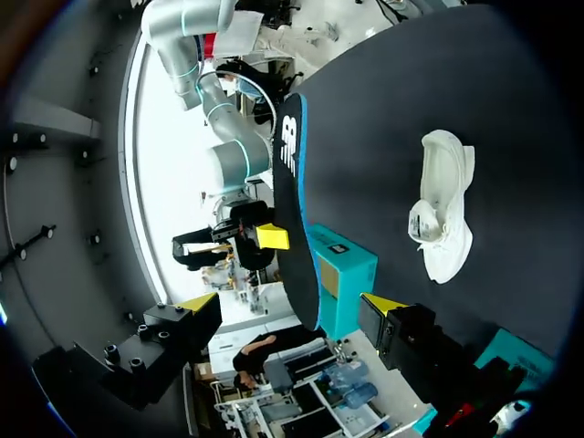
For this image, is the camera closer to the point at [346, 114] or not, when compared with the point at [386, 106]? no
For this image, is the camera closer to the point at [303, 68] or not, when compared with the point at [250, 224]? no
For this image, is the camera closer to the point at [172, 172] or not, when compared with the point at [297, 195]? no
How much distance separates the camera from the point at [372, 74], in inches? about 14.7 in
How far is the point at [250, 224] from the point at [346, 114], in inches? about 19.3 in
